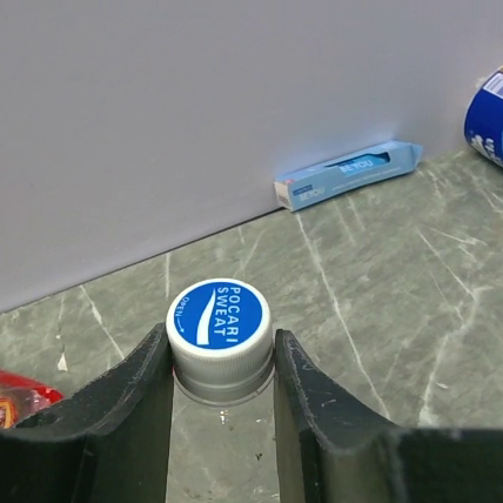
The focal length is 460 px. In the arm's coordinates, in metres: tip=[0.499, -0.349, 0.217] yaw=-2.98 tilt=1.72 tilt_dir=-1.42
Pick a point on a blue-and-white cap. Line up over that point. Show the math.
Blue-and-white cap: at (216, 321)
Where the gripper would land: (229, 339)
Error right in the image ≈ -0.001 m
Error up in the image ≈ -0.011 m (as if seen from straight overhead; perspective puts the point's pixel above the landing spot)
Image right, in the arm's axes = (cos(yaw), sin(yaw)) = (cos(-2.98), sin(-2.98)) = (-0.987, -0.161)
Image up, in the arm's axes = (-sin(yaw), cos(yaw)) = (0.161, -0.987)
Move = error right × image right + error up × image up = -0.001 × (-0.987, -0.161) + (-0.011) × (0.161, -0.987) = (-0.001, 0.011) m
New position = tip + move = (0.499, -0.349) + (-0.001, 0.011) = (0.498, -0.338) m
Length of the move = √((-0.001)² + 0.011²) = 0.011 m
Lined up before the move (within 0.02 m)? 0.011 < 0.02, so yes
